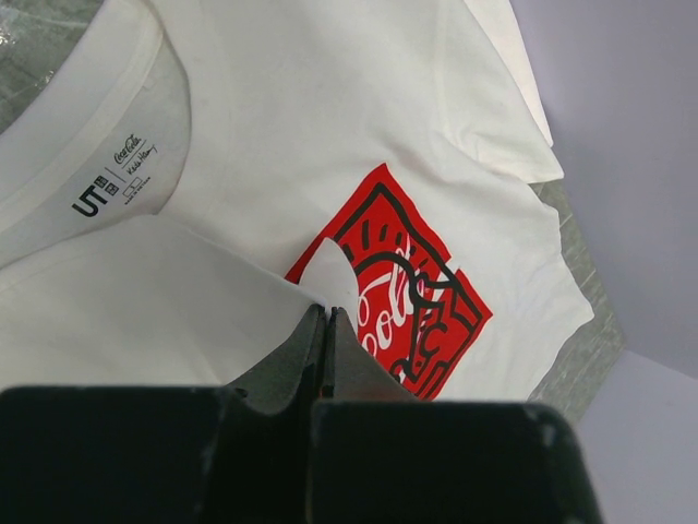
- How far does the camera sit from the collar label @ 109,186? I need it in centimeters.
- 21.4 cm from the camera.
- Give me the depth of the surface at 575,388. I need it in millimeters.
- I'd estimate 743 mm.
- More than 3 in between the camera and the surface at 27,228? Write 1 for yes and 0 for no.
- 1
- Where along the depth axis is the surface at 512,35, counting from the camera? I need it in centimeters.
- I'd say 34.0 cm.
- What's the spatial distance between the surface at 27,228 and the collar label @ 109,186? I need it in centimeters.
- Roughly 4.1 cm in a straight line.
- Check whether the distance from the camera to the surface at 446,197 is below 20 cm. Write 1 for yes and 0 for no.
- 0
